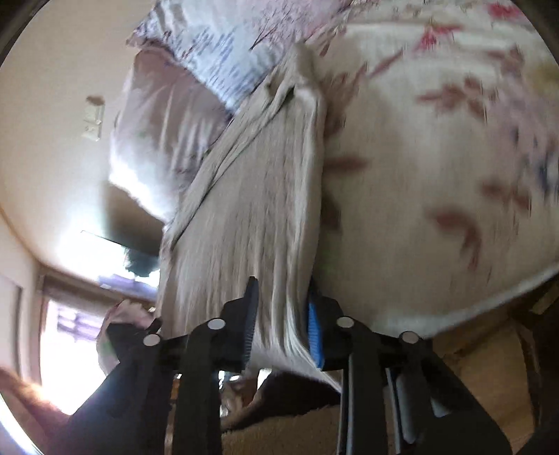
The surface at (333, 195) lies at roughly 13.0 centimeters from the camera.
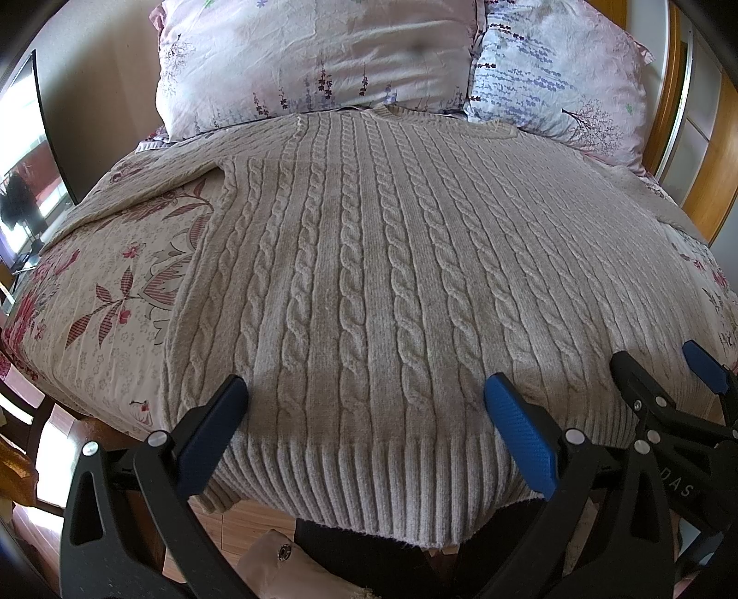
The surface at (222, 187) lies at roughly 21.0 centimeters from the camera.
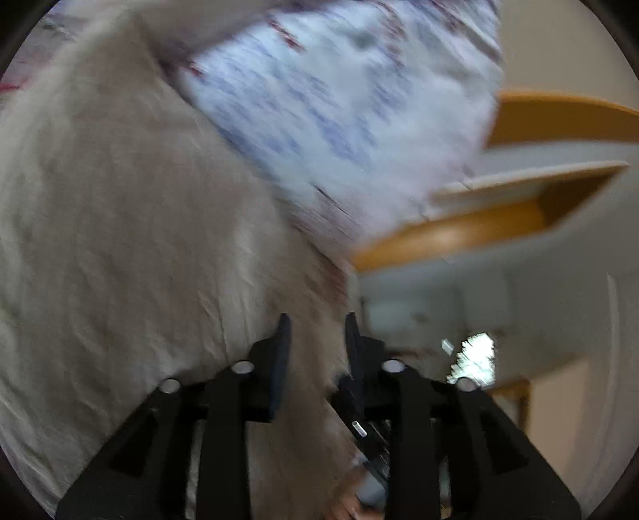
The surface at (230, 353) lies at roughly 10.8 centimeters from the camera.
